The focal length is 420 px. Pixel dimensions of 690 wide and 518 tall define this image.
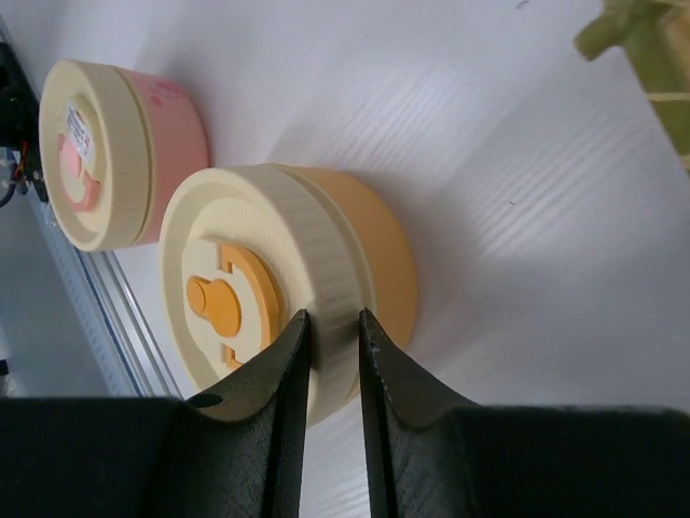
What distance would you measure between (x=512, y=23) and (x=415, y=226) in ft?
0.275

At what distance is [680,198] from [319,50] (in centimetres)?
16.2

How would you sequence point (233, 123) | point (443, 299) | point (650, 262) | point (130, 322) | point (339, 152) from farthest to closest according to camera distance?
point (130, 322) > point (233, 123) > point (339, 152) > point (443, 299) > point (650, 262)

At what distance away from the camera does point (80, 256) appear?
1.466ft

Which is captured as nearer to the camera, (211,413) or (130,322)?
(211,413)

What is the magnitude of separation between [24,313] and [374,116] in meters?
0.664

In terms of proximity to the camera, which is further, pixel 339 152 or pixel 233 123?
pixel 233 123

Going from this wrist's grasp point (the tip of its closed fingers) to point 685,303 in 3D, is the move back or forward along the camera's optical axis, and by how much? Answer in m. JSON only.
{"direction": "back", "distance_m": 0.019}

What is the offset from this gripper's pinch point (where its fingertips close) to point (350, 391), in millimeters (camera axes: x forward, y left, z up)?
(10, -6, -28)

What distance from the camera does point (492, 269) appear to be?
0.167m

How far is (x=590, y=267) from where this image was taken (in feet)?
0.476

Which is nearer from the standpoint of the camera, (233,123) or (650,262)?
(650,262)

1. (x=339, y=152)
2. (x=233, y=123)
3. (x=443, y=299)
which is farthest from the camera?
(x=233, y=123)

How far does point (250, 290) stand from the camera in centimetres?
15.8

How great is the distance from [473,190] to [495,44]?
2.10 inches

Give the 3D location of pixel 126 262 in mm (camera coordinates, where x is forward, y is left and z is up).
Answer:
(383, 199, 0)

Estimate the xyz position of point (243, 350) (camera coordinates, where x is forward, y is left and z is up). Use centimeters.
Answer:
(16.8, 4.1, -3.5)

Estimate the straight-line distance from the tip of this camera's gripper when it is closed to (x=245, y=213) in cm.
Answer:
5.3

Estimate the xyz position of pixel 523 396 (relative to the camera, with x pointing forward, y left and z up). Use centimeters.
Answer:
(16.7, -7.1, -5.3)

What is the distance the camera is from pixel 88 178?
251mm

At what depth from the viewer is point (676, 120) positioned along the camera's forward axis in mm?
110

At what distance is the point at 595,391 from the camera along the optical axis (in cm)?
15.0

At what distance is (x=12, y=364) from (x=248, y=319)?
0.785 meters

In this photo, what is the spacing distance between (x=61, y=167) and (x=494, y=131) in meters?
0.267

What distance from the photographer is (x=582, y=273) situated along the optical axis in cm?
14.7

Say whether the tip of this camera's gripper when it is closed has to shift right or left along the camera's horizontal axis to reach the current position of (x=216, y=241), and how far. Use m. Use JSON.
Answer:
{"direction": "left", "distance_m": 0.049}

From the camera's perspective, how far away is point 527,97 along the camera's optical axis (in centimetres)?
15.0
